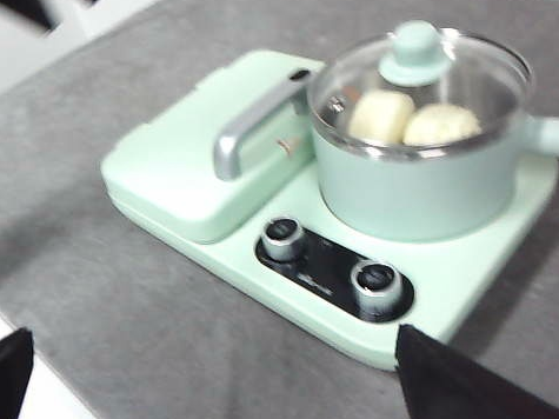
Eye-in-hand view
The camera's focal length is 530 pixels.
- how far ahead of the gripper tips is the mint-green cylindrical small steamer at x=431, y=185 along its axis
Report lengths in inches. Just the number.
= 9.7
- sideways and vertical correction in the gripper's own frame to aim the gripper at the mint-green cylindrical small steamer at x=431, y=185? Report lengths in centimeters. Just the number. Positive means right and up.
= [+14.9, -4.1]
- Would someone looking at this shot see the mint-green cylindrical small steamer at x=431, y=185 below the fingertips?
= no
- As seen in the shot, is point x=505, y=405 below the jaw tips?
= yes
